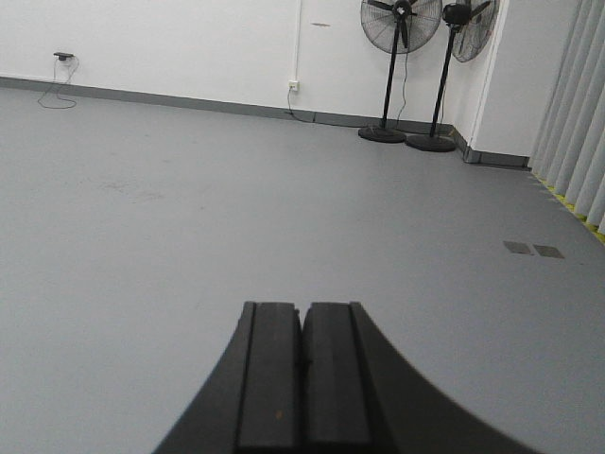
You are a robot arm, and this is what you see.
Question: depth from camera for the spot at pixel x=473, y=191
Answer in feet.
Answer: 9.7 feet

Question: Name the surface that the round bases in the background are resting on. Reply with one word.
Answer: Floor

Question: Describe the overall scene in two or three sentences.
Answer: A large, mostly empty room has a smooth grey floor and white walls with a dark strip along the bottom. Two black pedestal fans stand near the back wall on the right, with pale vertical panels at the right edge. The dark fingers of a gripper reach into view at the bottom centre.

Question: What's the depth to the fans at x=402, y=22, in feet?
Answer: 12.5 feet

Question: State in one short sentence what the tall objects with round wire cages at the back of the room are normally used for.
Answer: They are used to move air around and cool a space.

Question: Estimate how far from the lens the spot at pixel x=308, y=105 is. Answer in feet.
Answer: 14.0 feet

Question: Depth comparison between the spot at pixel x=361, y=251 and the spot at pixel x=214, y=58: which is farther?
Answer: The spot at pixel x=214, y=58

